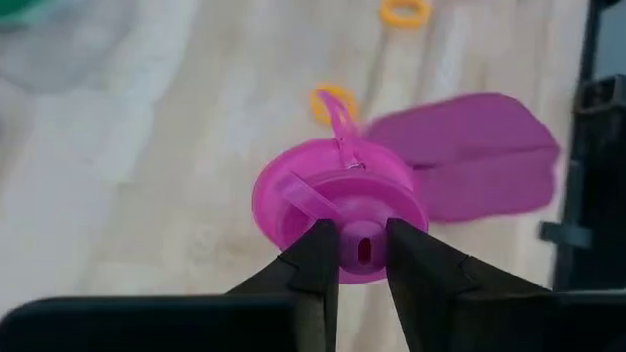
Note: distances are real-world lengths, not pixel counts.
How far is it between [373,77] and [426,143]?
0.080m

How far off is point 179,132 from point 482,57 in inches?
12.04

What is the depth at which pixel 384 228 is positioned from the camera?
0.101 m

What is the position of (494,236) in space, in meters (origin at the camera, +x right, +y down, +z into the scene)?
(0.166, 0.056, 0.296)

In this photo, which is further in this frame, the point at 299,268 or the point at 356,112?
the point at 356,112

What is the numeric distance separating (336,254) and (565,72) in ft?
1.249

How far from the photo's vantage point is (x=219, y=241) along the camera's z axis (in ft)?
0.866

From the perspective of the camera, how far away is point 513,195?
0.306 meters

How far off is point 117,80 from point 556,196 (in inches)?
16.10

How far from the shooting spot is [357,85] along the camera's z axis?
308 millimetres

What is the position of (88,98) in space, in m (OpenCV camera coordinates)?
(-0.178, -0.061, 0.261)

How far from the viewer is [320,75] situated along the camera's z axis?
0.305 metres

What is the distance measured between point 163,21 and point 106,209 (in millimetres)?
167

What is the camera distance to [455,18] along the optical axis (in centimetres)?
33.6

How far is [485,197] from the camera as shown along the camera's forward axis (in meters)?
0.299

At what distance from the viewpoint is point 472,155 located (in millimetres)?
305

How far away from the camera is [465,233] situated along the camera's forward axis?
0.290 metres

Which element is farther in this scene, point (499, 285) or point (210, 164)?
point (210, 164)

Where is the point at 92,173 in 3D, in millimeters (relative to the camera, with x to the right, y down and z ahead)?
(-169, -2, 252)

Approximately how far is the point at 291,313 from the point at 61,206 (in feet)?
0.913
